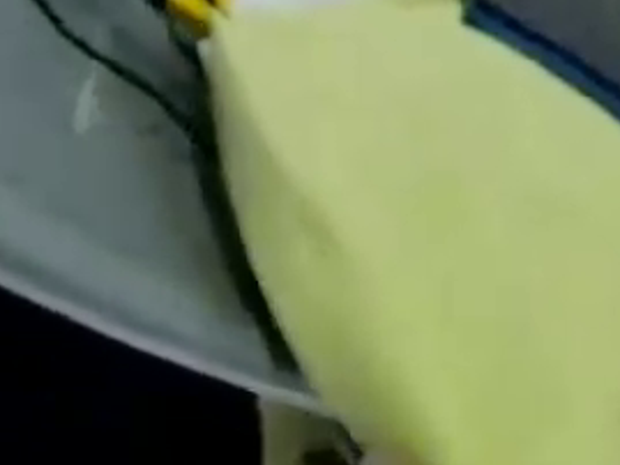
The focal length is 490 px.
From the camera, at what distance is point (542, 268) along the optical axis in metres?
0.157

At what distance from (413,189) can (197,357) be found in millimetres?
103

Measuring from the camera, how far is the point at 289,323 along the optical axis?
0.161m

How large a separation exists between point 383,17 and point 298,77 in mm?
120

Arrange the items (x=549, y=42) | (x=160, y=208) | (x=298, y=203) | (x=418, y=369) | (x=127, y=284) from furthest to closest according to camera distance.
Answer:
1. (x=549, y=42)
2. (x=160, y=208)
3. (x=298, y=203)
4. (x=127, y=284)
5. (x=418, y=369)

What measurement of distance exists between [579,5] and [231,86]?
272 millimetres

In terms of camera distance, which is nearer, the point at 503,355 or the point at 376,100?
the point at 503,355

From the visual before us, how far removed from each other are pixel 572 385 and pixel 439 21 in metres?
0.284

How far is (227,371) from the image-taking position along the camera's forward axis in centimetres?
16.6

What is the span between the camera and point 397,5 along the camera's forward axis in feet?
1.147

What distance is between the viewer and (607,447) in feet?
0.364

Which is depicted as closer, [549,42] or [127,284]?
[127,284]

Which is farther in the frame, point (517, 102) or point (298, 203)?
point (517, 102)

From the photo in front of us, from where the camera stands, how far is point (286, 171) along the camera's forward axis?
0.190m

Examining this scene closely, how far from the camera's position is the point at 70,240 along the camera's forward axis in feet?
0.469

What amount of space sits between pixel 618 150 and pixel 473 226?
101 millimetres

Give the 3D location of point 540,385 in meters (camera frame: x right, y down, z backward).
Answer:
(0.066, 0.046, -0.126)

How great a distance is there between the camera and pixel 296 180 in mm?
186

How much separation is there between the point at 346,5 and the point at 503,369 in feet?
1.049

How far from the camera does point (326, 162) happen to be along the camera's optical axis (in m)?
0.197

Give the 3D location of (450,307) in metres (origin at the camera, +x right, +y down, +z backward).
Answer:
(0.044, 0.024, -0.147)

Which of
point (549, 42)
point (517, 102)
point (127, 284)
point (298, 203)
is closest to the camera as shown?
point (127, 284)

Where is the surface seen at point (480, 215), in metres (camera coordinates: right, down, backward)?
(0.065, -0.007, -0.178)
